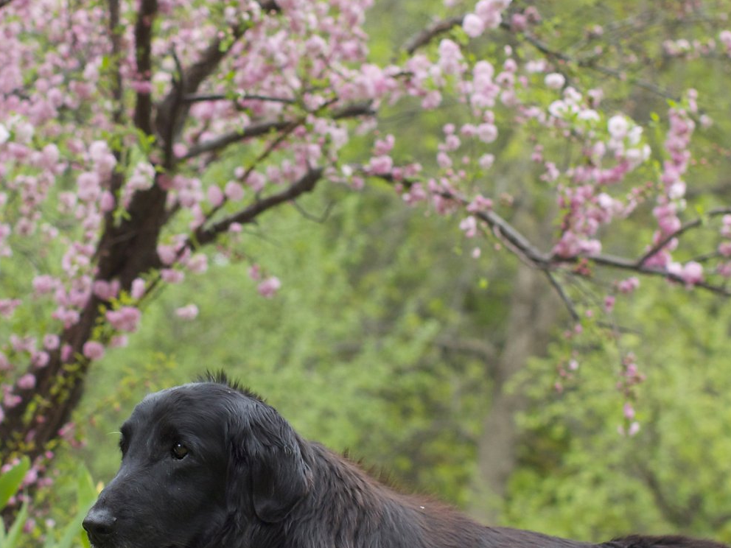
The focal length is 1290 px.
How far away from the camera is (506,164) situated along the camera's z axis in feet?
61.0

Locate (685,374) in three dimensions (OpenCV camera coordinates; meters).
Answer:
(3.66, 1.16, 15.22)

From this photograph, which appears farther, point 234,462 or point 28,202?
point 28,202

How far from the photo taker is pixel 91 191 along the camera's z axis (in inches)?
274

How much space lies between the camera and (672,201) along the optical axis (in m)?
7.17

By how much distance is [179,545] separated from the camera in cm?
369

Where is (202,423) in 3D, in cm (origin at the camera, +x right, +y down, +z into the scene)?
(-48, 44, 378)

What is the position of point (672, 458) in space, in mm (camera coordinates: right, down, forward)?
(3548, 2152, 15327)

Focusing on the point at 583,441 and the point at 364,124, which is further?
the point at 583,441

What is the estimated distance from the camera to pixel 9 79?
7684 mm

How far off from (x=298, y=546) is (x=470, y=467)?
57.0 ft

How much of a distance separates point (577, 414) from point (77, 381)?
31.7ft

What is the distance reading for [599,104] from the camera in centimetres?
758

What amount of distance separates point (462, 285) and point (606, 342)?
465 inches

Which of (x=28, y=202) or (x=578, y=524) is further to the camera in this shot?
(x=578, y=524)

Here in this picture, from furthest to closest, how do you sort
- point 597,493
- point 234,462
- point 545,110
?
point 597,493 → point 545,110 → point 234,462

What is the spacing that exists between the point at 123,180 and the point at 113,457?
8031 millimetres

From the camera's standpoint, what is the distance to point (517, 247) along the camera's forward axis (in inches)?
291

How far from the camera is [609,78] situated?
336 inches

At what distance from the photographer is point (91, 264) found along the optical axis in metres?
7.42

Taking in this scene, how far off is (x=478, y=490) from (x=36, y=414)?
34.0 ft

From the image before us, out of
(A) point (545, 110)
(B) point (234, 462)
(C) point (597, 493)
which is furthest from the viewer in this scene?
(C) point (597, 493)

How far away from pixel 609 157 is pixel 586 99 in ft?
8.75
